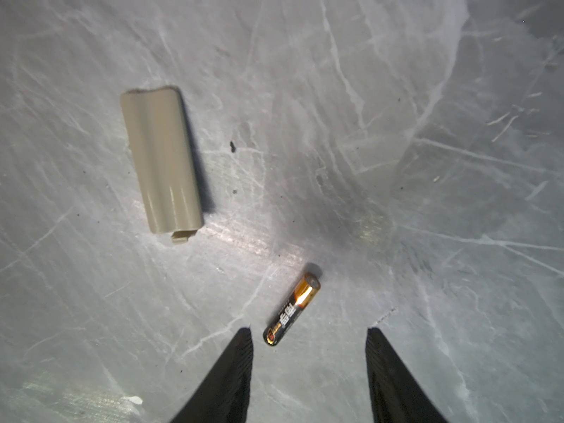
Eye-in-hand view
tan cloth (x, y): Tan cloth not found.
fingertip approach offset of the black battery: 1 inch.
the beige battery cover @ (160,161) left/right of gripper: Left.
